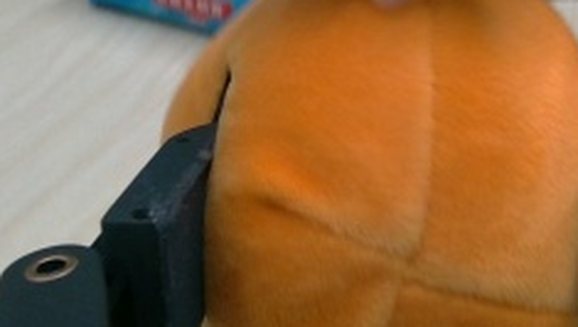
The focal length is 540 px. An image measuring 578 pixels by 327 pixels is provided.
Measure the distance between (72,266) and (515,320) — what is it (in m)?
0.06

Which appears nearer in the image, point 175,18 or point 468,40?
point 468,40

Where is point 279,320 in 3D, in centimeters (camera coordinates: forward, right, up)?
(7.6, -0.1, -2.2)

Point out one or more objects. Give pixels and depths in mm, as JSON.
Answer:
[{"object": "ball", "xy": [397, 197], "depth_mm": 71}]

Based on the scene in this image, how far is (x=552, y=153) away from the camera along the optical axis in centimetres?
7.2

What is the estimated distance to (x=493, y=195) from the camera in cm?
7.0

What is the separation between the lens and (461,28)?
0.07 m

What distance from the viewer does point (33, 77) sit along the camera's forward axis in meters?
0.31

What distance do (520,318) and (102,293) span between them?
0.05m

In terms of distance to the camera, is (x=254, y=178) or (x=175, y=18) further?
(x=175, y=18)

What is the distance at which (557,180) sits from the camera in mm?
72

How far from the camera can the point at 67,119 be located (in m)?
0.28

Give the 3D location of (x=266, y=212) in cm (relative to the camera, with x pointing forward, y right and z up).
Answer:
(7.5, -0.3, -0.7)

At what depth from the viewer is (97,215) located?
0.23m

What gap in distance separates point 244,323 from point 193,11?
0.28 m

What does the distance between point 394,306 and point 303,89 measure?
0.03 m

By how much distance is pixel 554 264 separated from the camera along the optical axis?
71 mm
